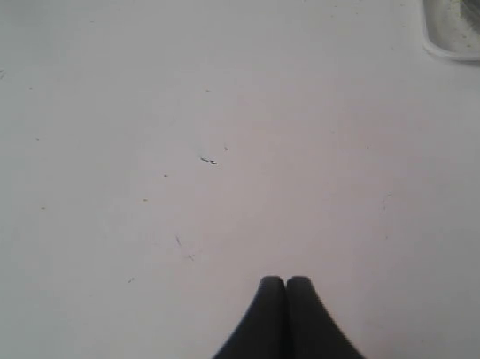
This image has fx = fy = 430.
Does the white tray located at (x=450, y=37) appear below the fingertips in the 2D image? No.
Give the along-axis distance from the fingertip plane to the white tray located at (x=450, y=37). 12.2 inches.
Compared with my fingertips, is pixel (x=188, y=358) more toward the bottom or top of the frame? Bottom.
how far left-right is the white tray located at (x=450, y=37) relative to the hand 5.9 inches right.
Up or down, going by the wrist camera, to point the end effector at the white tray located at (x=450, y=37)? Up.
